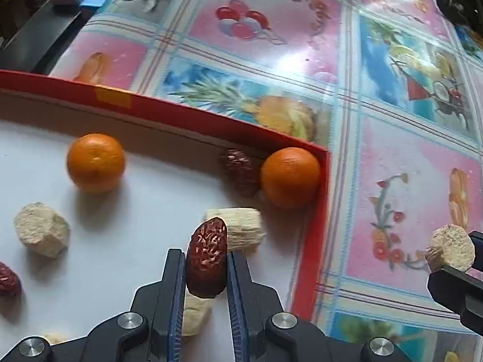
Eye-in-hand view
Q1. If the orange at (96, 163) were nudged slightly leftward in the image, would it get farther sideways from the red date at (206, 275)?
A1. Yes

Q2. To help someone find the orange at (96, 163), should I tell them to look right of the red date in the image?
A2. No

